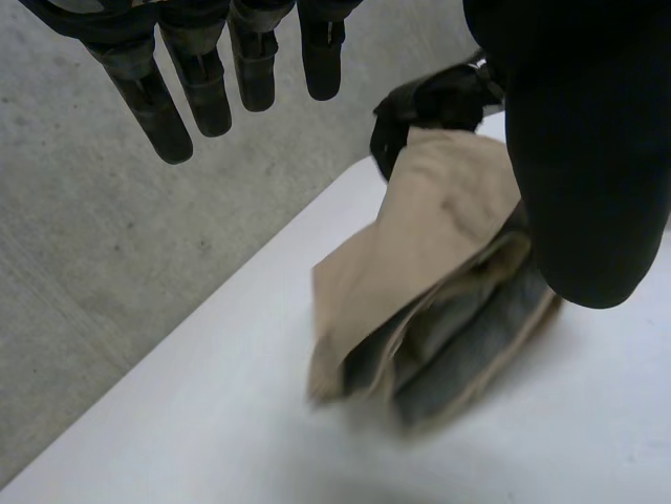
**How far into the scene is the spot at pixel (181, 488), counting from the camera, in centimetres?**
Approx. 33.2 centimetres.

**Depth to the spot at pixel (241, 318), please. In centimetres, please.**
Approx. 55.0 centimetres.

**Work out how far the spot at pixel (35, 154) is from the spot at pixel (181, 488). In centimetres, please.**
Approx. 47.5 centimetres.

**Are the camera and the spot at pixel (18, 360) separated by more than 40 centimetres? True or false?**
True.

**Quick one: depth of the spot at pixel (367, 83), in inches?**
Approx. 40.5 inches.

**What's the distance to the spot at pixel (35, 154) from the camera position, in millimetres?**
Approx. 543 millimetres.

